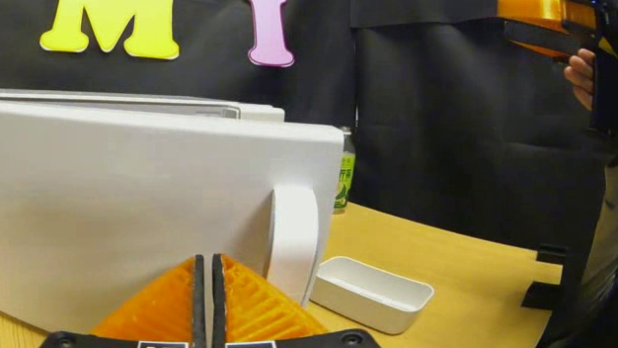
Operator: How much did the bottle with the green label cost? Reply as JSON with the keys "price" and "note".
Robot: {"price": null, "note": "The photo can't show what the bottle cost."}
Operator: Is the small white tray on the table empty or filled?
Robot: The small white tray looks empty.
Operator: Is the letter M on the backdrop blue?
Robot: No, it's yellow.
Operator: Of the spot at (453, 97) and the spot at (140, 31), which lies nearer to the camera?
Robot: spot at (140, 31)
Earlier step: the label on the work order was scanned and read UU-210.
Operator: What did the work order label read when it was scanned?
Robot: UU-210
